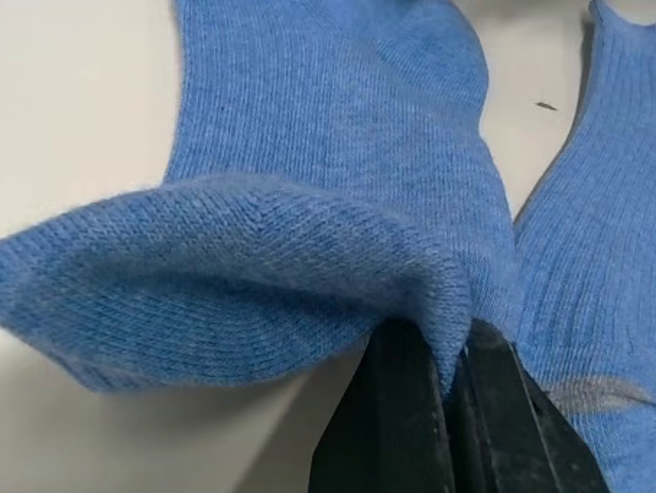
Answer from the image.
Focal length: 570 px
In terms of distance from the camera, by what margin does the spot at (x=580, y=94) exceed the spot at (x=156, y=263), in mm? No need to be exact.

about 118 millimeters

the depth at the spot at (x=145, y=459), in mm? No need to be exact.

about 95 millimeters

What's the z-distance of the spot at (x=374, y=54) from the camera, in mm? No need to be exact.

about 158 millimeters

I want to know how far the spot at (x=425, y=472) is from the camera. I need it in mm. No need to be exact.

about 58 millimeters

Say whether the spot at (x=529, y=417) sits closer to the lens than the spot at (x=460, y=234) does. Return a boolean.

true

